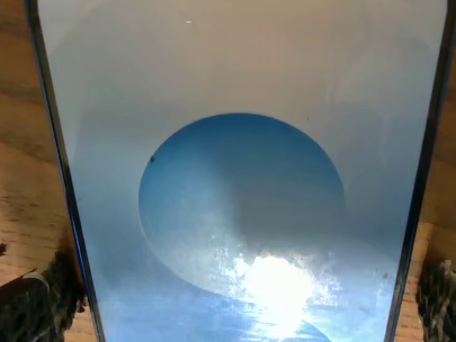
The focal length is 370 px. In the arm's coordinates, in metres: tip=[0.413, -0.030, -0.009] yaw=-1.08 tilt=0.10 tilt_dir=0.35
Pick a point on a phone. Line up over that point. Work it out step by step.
Phone: pixel (244, 72)
Spot straight below the gripper: (245, 287)
Gap right in the image ≈ -0.001 m
Gap up in the image ≈ 0.056 m
Image right, in the arm's axes = (cos(yaw), sin(yaw)) = (cos(-1.08), sin(-1.08)) = (0.471, -0.882)
Image up, in the arm's axes = (-sin(yaw), cos(yaw)) = (0.882, 0.471)
Move = gap right · image right + gap up · image up = -0.001 · (0.471, -0.882) + 0.056 · (0.882, 0.471) = (0.049, 0.027) m
Target = tip + move = (0.413, -0.030) + (0.049, 0.027) = (0.462, -0.003) m
Distance to move = √(0.049² + 0.027²) = 0.056 m
Lined up before moving (within 0.02 m)? 0.056 ≥ 0.02, so no
